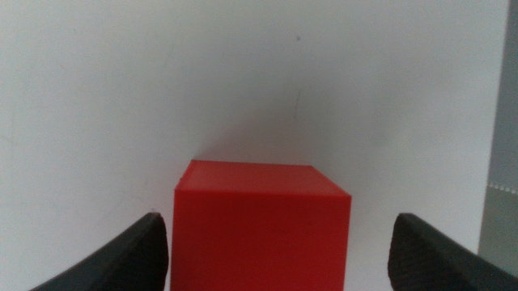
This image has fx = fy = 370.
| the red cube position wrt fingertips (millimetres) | left: 6, up: 16 and back: 15 |
